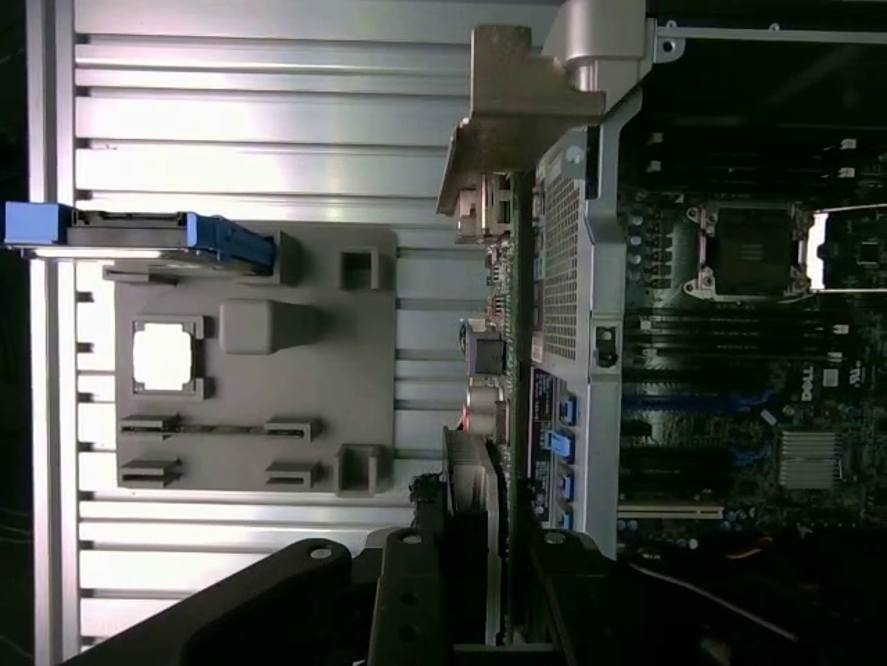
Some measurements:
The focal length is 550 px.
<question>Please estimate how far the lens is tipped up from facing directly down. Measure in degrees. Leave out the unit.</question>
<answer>2</answer>
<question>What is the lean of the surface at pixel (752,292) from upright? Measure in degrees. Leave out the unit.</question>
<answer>89</answer>
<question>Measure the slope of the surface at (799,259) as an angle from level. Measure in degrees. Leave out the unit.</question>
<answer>27</answer>
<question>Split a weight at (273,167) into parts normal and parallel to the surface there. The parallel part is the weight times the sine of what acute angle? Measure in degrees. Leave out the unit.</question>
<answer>0</answer>
